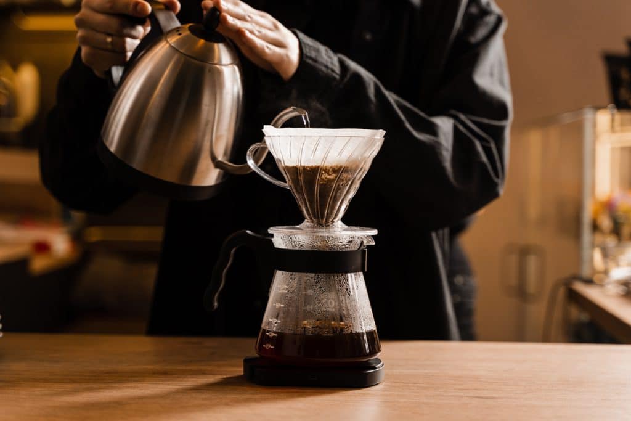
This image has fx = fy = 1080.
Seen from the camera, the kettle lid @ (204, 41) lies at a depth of one hundred fourteen centimetres.
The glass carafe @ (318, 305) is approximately thirteen centimetres in width.
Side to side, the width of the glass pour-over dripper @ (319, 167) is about twelve centimetres.
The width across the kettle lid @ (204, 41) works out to eight centimetres.
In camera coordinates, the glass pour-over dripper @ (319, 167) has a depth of one hundred six centimetres.
